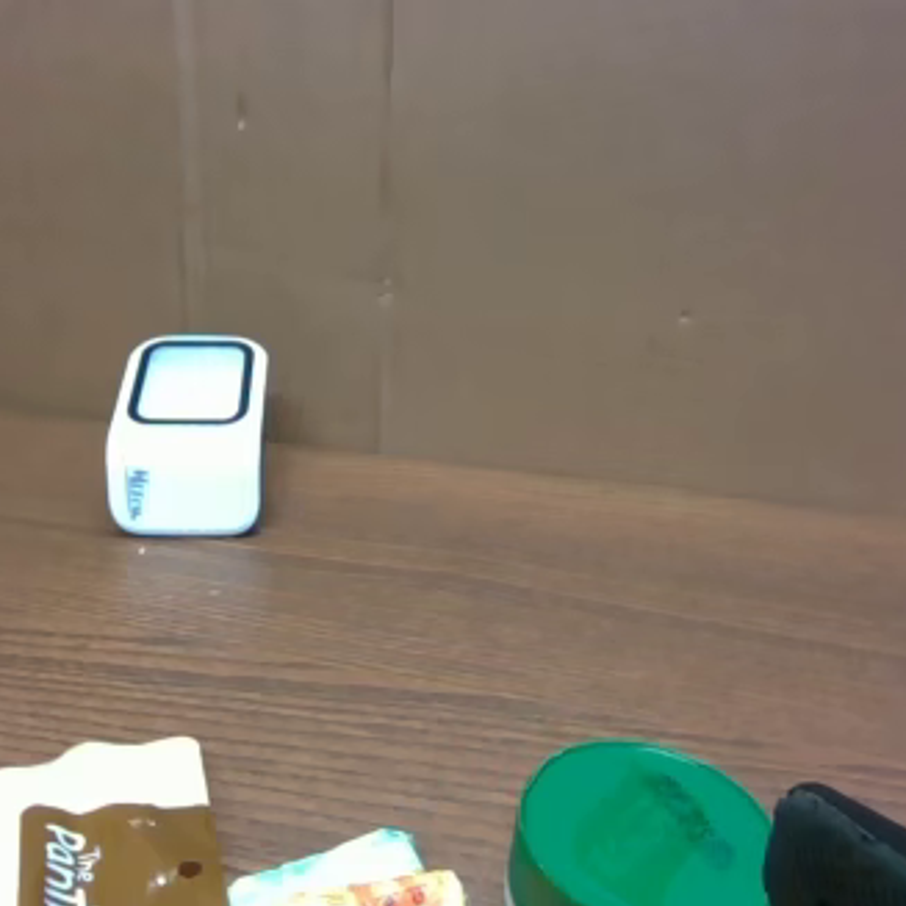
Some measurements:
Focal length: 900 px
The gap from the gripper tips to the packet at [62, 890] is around 22.1 cm.
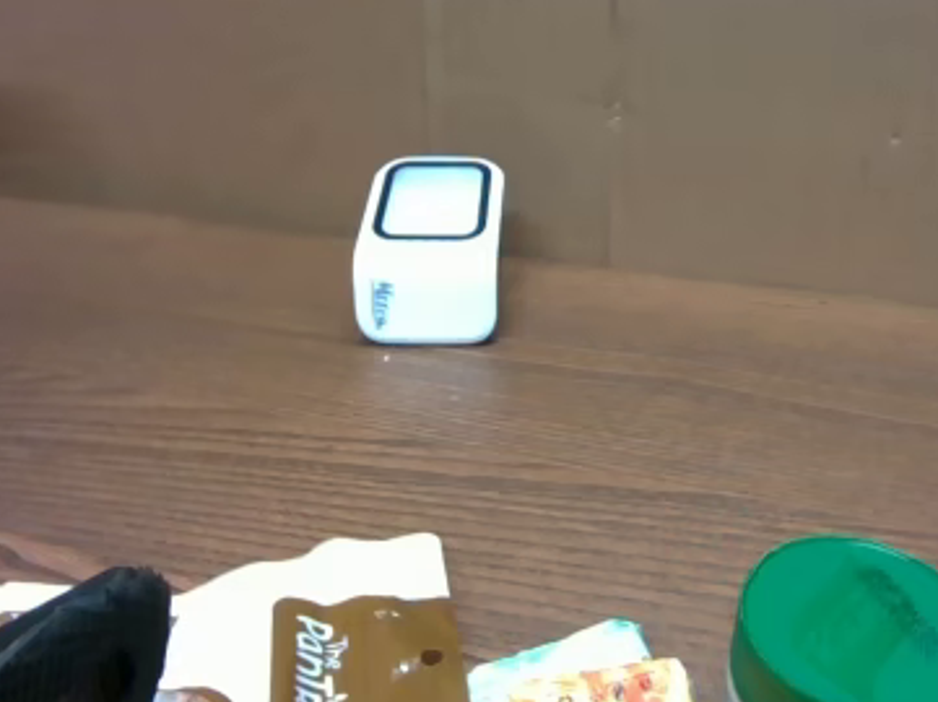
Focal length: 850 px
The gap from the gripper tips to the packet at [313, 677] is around 22.1 cm.
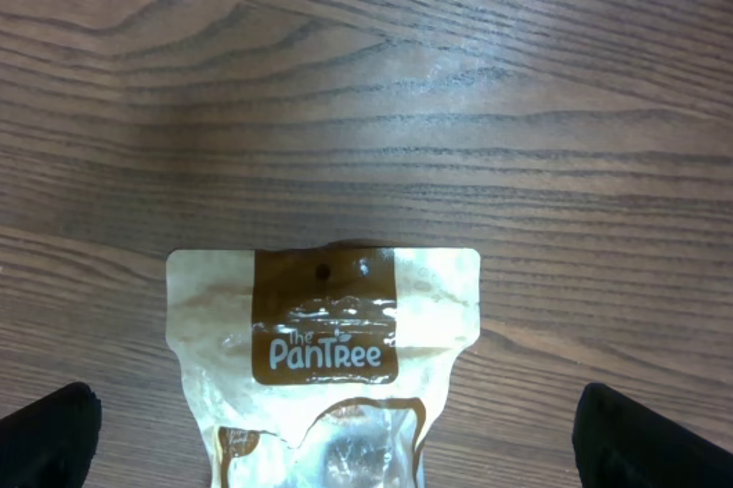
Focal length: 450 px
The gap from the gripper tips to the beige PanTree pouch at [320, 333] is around 11.8 cm.
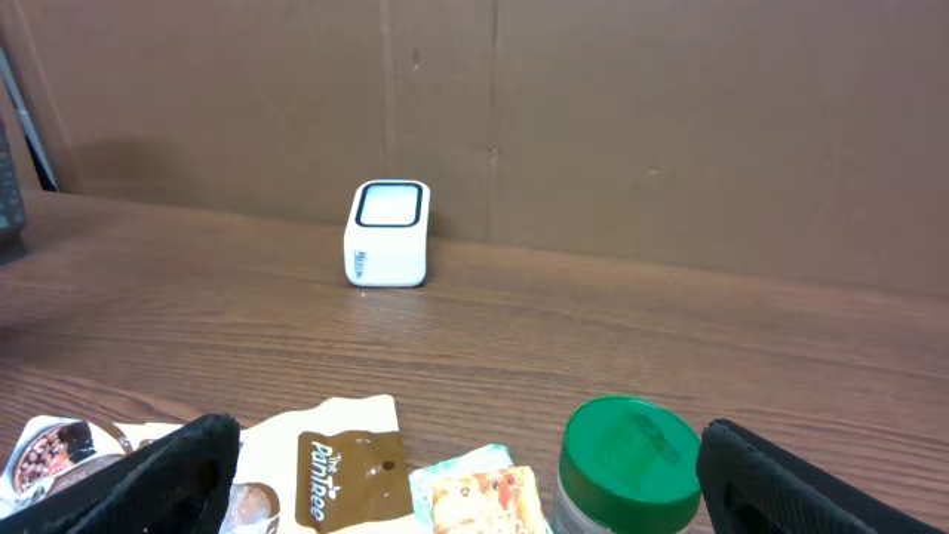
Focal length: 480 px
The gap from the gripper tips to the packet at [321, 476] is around 22.0 cm.
